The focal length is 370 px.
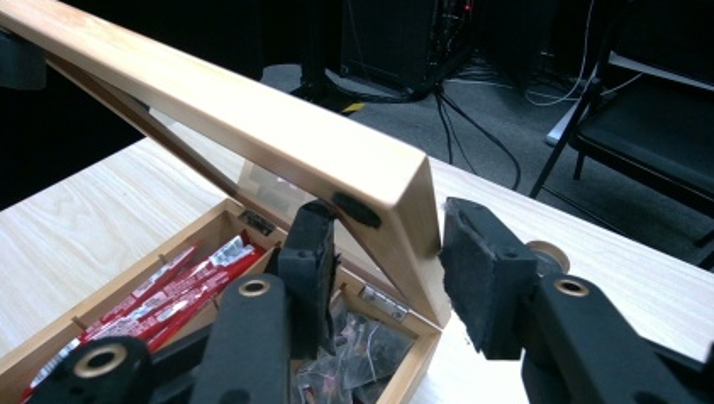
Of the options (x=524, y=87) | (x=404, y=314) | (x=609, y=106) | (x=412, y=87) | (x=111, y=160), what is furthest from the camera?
(x=412, y=87)

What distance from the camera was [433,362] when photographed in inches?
12.53

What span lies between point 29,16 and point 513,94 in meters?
2.03

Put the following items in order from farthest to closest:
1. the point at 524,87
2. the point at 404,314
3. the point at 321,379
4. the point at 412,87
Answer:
the point at 412,87 > the point at 524,87 > the point at 404,314 > the point at 321,379

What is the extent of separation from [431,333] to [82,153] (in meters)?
0.99

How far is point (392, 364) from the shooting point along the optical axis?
0.849ft

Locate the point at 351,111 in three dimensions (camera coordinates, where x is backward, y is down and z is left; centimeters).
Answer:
(-175.0, -43.1, 2.4)

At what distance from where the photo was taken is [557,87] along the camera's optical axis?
6.233 feet

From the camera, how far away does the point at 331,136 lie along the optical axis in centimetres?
7.4

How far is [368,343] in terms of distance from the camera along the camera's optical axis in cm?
25.9

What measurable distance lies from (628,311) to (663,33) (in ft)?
2.27

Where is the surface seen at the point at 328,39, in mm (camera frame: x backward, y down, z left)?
(-1794, -791, 141)

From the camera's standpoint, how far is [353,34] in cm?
172.8

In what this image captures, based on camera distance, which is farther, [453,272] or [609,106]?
[609,106]

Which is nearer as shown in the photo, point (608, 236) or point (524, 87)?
point (608, 236)

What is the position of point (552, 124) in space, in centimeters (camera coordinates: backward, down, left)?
(-168.3, -35.5, -89.5)

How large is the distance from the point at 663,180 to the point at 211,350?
1.07 metres

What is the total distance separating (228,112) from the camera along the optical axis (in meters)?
0.08

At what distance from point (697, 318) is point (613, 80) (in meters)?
1.81

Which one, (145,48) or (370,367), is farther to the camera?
(370,367)

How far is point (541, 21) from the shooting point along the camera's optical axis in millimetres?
1449

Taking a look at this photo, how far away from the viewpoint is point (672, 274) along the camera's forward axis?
0.39 m

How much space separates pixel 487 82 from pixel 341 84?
0.78m
